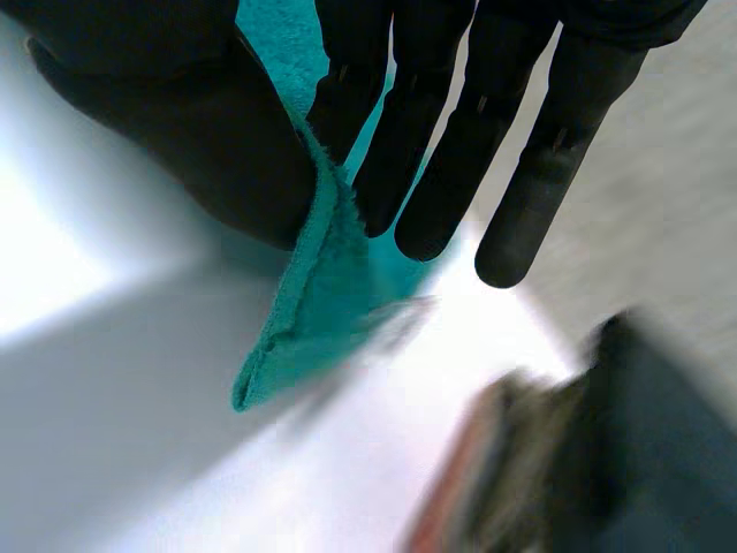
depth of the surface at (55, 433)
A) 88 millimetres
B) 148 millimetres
B
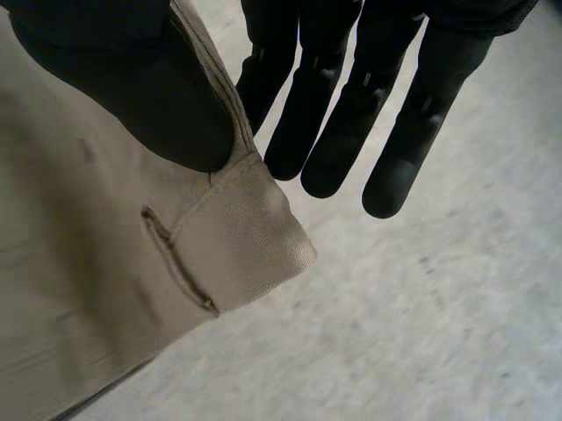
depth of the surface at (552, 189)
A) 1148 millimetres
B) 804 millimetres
B
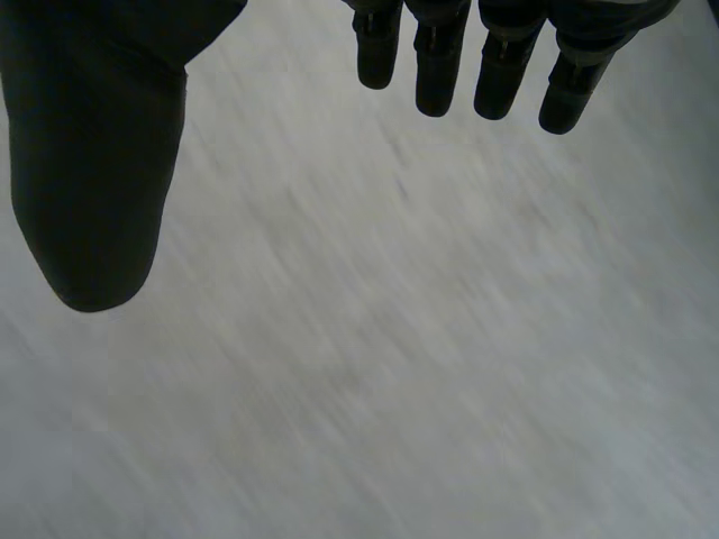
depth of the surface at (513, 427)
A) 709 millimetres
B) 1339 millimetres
A
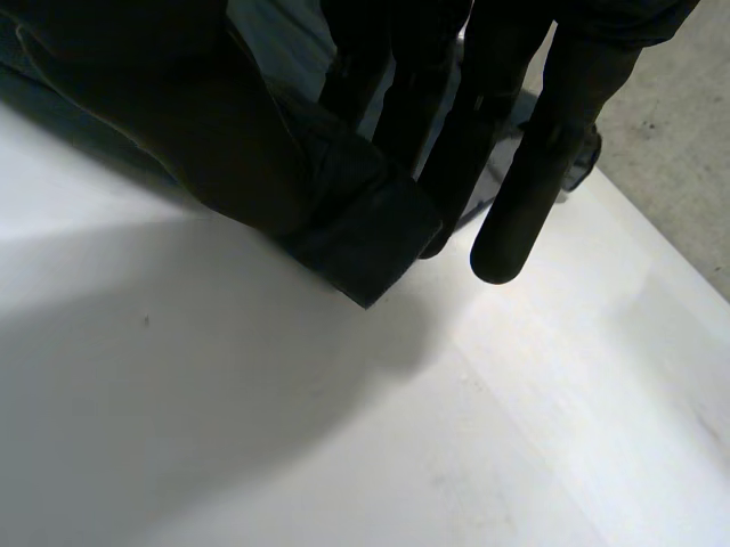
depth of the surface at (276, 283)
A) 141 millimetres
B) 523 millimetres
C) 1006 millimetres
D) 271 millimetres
A
